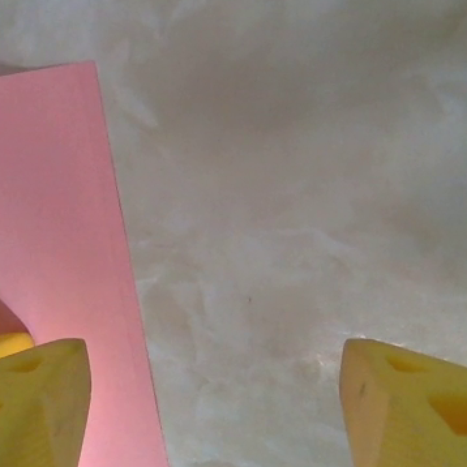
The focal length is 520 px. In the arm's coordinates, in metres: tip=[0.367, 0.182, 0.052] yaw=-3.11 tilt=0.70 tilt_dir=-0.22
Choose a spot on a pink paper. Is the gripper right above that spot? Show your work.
Pink paper: pixel (17, 153)
Where the gripper would land: (322, 279)
Offset right in the image ≈ -0.122 m
Offset up in the image ≈ 0.013 m
Image right, in the arm's axes = (cos(yaw), sin(yaw)) = (cos(-3.11), sin(-3.11)) = (-1.000, -0.032)
Image up, in the arm's axes = (-sin(yaw), cos(yaw)) = (0.032, -1.000)
Move = offset right × image right + offset up × image up = -0.122 × (-1.000, -0.032) + 0.013 × (0.032, -1.000) = (0.122, -0.009) m
New position = tip + move = (0.367, 0.182) + (0.122, -0.009) = (0.489, 0.173) m
Distance to move = √(0.122² + (-0.009)²) = 0.122 m
Lined up (within 0.02 m)? 0.122 ≥ 0.02, so no
